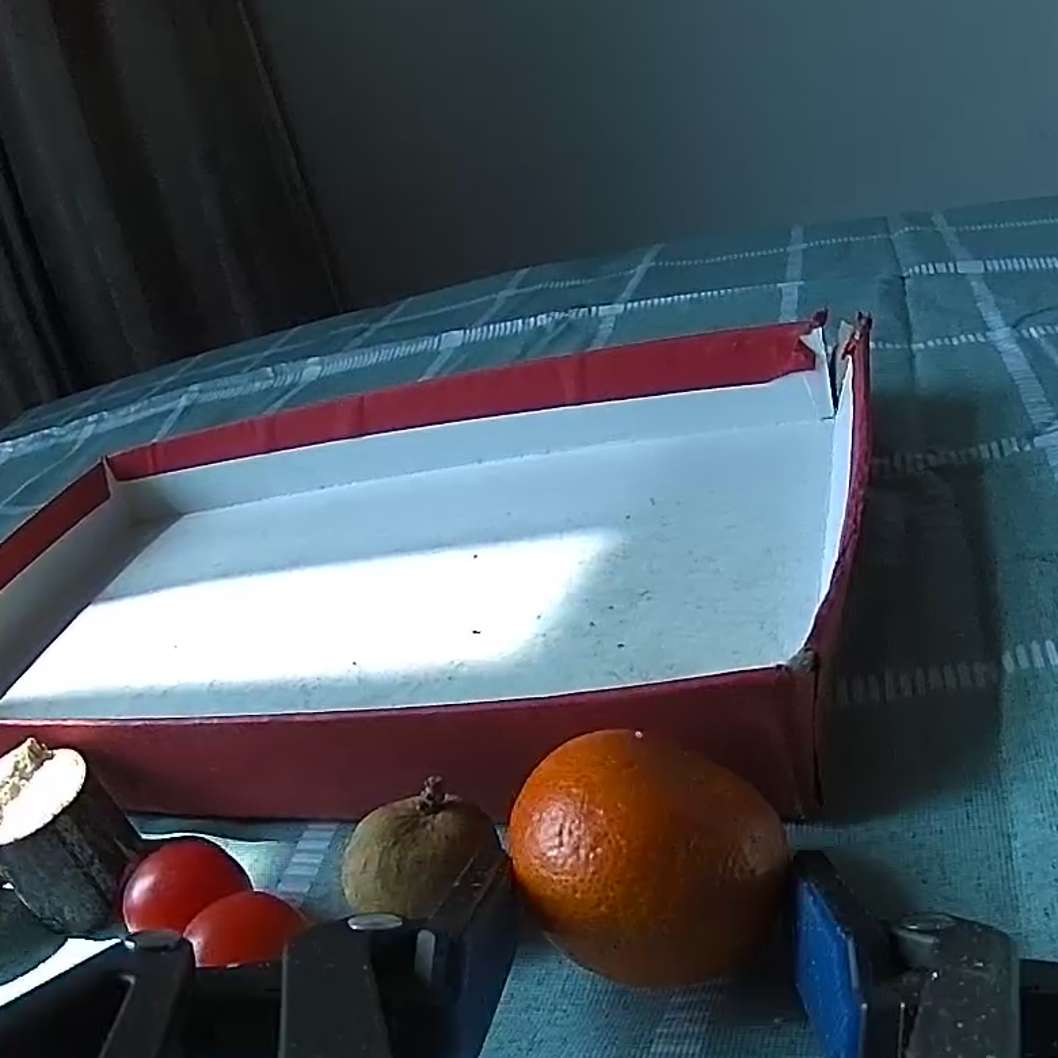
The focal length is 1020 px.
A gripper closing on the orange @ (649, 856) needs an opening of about 3.7 cm.
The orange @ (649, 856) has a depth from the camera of 12.3 cm.
